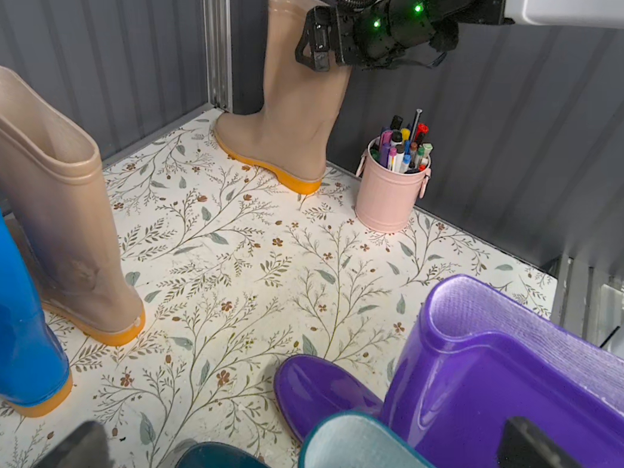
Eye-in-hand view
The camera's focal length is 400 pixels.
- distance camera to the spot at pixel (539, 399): 232 mm
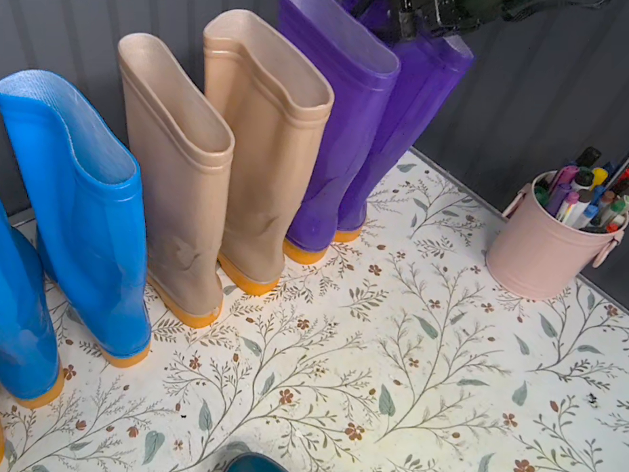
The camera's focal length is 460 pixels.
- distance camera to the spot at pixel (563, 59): 659 mm
